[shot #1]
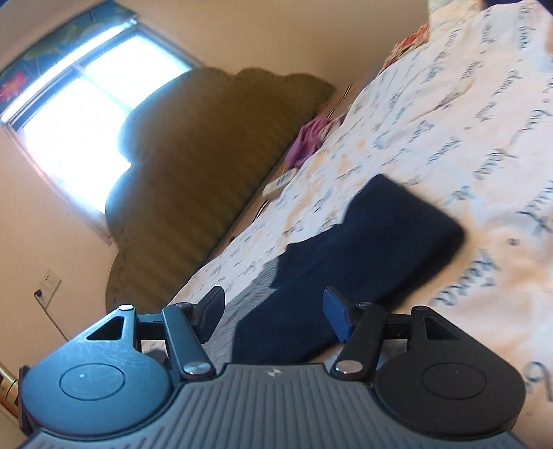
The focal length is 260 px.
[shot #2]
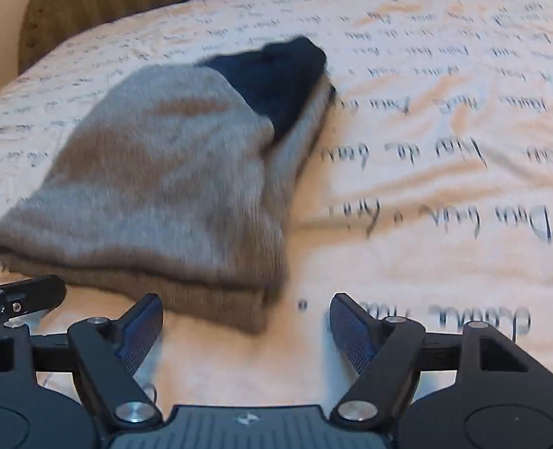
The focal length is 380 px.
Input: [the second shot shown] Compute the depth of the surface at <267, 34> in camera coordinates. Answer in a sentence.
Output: The picture puts the surface at <267, 34> at a depth of 47.0 cm.
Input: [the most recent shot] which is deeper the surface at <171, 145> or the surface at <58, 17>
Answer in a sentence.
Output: Between the surface at <171, 145> and the surface at <58, 17>, the object deeper in the scene is the surface at <58, 17>.
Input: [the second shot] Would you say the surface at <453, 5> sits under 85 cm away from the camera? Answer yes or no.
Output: yes
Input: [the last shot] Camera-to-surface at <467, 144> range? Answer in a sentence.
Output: Along the camera's viewing axis, the surface at <467, 144> is 23.0 cm out.
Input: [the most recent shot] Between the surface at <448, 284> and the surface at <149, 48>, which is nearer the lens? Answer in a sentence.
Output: Depth-wise, of the surface at <149, 48> and the surface at <448, 284>, the nearer is the surface at <448, 284>.
